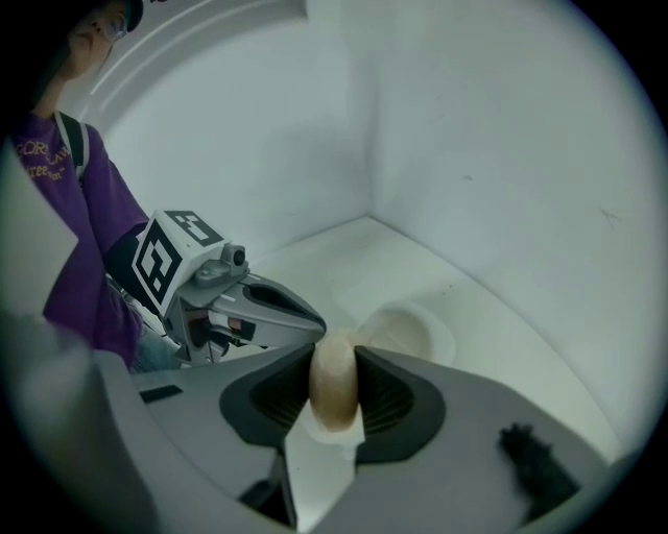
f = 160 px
Looking at pixel (458, 342) and pixel (277, 378), the one further back is pixel (458, 342).
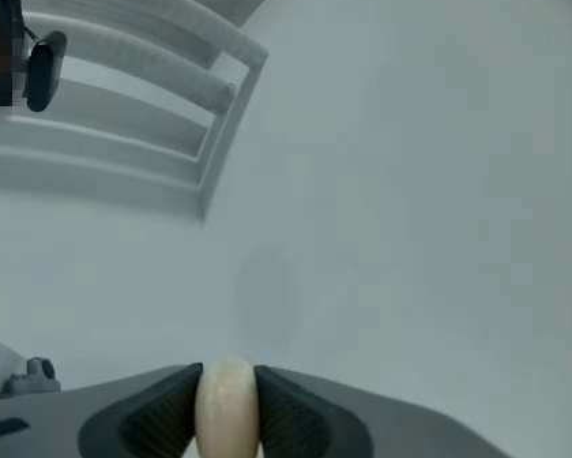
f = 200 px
Looking at pixel (290, 297) and the pale cream bar seen at (228, 425), the one further back is pixel (290, 297).
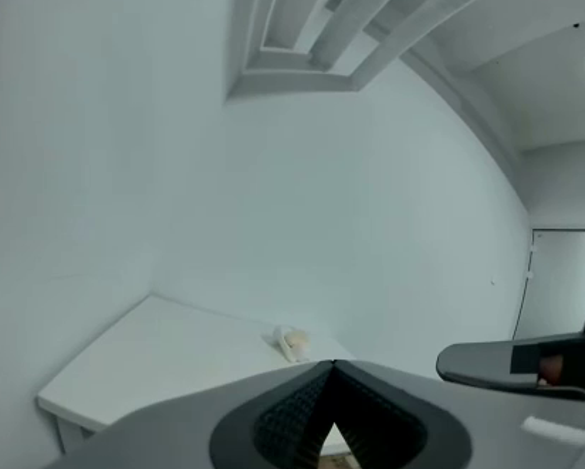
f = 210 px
Looking at pixel (206, 98) and pixel (509, 211), the one further back is pixel (509, 211).
